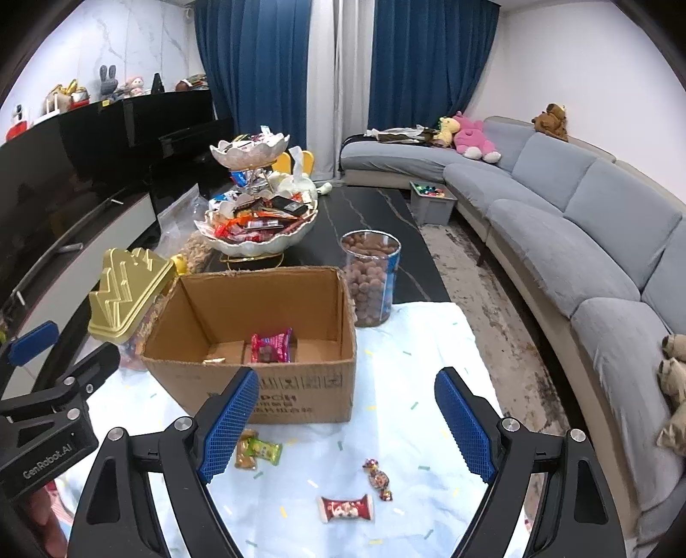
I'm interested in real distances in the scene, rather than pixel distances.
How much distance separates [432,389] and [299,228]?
0.381m

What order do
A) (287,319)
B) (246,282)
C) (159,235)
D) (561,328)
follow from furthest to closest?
(159,235) → (561,328) → (287,319) → (246,282)

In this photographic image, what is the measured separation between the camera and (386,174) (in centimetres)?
174.4

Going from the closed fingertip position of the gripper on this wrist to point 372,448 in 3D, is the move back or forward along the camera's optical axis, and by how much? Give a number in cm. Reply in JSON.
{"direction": "forward", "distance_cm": 17.0}

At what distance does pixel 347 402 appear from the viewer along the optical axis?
0.919ft

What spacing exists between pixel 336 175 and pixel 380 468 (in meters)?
2.526

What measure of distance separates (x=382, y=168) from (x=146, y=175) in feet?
5.376

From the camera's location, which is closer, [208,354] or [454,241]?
[208,354]

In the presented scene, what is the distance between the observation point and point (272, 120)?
199.7cm

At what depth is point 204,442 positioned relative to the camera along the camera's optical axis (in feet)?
0.201

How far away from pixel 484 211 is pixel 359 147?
1068 mm

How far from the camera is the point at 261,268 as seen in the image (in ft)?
1.938

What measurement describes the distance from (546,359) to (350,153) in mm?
1754

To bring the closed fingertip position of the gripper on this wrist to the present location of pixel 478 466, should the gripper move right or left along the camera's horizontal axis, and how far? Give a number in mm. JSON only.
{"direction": "right", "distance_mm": 41}

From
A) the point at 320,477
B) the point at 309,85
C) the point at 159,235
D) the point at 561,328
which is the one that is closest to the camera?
the point at 320,477

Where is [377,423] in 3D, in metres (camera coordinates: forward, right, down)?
(0.327, 0.041, 0.172)

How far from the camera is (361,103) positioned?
80.52 inches

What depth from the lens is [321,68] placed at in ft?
5.619

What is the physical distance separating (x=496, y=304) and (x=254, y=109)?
2.509m

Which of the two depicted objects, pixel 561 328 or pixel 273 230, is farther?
pixel 561 328

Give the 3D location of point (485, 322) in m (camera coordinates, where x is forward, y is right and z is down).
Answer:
(1.015, 0.590, 0.115)

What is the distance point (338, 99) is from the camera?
1933 mm

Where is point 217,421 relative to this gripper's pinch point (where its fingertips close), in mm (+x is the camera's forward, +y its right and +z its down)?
(-58, -43, 4)

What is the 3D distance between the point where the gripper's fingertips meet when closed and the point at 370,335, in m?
0.320

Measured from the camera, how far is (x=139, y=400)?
0.313 meters

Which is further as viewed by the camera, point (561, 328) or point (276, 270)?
point (561, 328)

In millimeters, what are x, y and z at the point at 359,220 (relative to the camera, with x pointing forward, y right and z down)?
(787, 38, -228)
